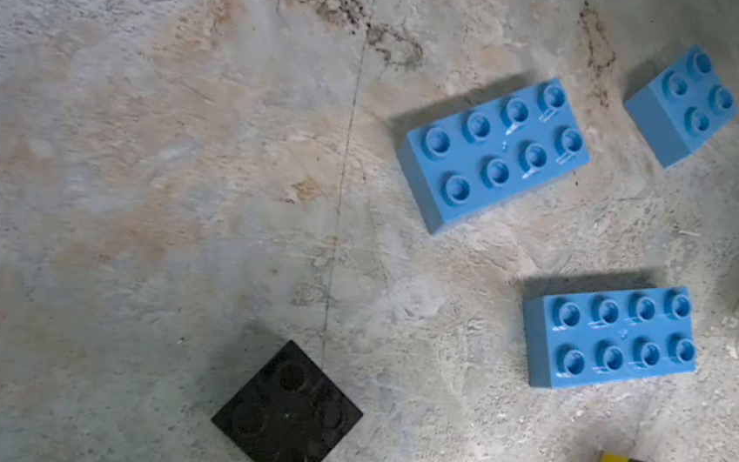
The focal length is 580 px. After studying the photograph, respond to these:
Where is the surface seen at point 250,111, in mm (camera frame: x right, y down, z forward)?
(-37, -36, 219)

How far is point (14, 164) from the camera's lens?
20.5cm

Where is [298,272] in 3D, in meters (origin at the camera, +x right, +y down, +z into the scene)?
(-0.022, 0.014, 0.210)

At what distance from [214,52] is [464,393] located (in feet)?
0.455

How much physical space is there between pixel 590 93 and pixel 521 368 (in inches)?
4.43

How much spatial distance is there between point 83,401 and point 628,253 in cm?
19.9

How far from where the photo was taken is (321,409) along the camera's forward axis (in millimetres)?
180

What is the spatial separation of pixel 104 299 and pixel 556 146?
0.514 ft

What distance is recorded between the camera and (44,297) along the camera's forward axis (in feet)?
0.650

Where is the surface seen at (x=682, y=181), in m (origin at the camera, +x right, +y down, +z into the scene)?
(0.138, -0.021, 0.241)

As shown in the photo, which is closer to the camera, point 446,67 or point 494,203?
point 494,203

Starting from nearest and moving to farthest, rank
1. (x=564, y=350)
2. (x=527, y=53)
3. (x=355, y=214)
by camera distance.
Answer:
(x=564, y=350) < (x=355, y=214) < (x=527, y=53)

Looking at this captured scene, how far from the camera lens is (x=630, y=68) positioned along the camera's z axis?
248 millimetres

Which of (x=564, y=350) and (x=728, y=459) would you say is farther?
(x=728, y=459)

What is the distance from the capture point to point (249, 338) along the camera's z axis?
0.665 ft

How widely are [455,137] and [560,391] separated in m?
0.098

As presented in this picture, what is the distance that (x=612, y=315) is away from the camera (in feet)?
0.656

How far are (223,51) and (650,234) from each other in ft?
0.573

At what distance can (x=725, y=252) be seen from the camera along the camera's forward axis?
0.238m

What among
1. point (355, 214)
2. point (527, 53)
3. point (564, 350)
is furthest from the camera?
point (527, 53)

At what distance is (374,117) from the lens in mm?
225

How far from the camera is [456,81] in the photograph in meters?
0.234
